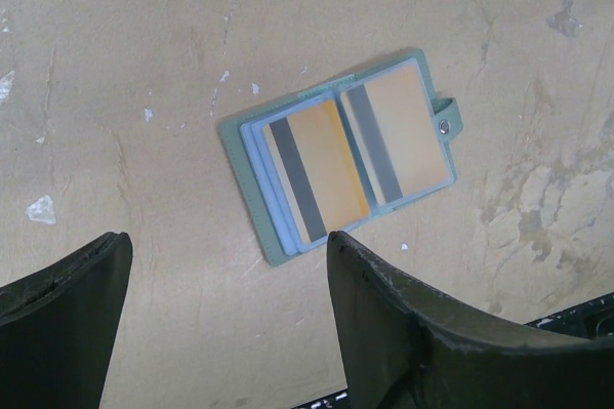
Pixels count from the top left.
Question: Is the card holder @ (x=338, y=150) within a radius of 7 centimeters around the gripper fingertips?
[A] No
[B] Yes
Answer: [A] No

